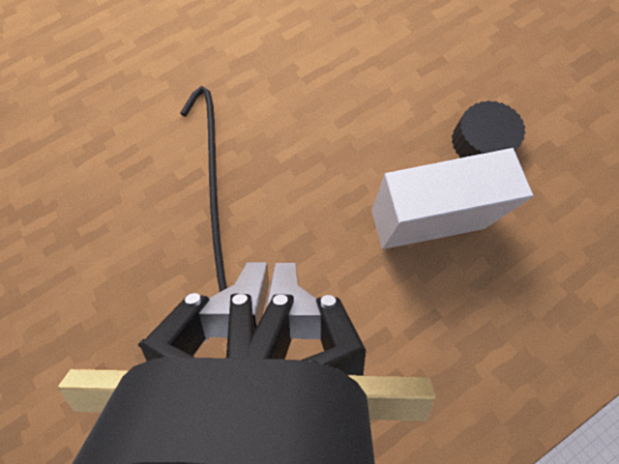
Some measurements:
* **3D dist the box at x=448, y=197 to the spot at x=449, y=345:** 5 in
* **3D dist the cap at x=487, y=130 to the spot at x=39, y=300:** 16 in
* **3D dist the spot at x=608, y=373 to the spot at x=28, y=48:** 24 in
* **3D dist the spot at x=188, y=225 to the spot at x=427, y=73:** 10 in
* **farther target (the box at x=448, y=197, the cap at x=487, y=130):** the cap
* **sensor-to-spot at x=28, y=48 distance:** 14 in
* **depth of the spot at x=188, y=225:** 11 in
* **the spot at x=427, y=73 camera distance:** 13 in
